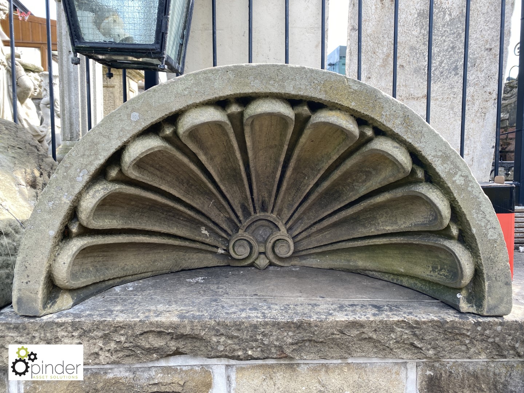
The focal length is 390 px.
- How far does the central stone scroll volute located at 261,242 sit from the stone arch outer rim located at 258,86? Round it. Say it as you would aloud.
- Forty-eight centimetres.
- how wide the central stone scroll volute located at 261,242 is? Round it. Say it as you would aloud.
- Sixteen centimetres.
- Between the stone arch outer rim located at 258,86 and the central stone scroll volute located at 261,242, which is at greater depth?
- The central stone scroll volute.
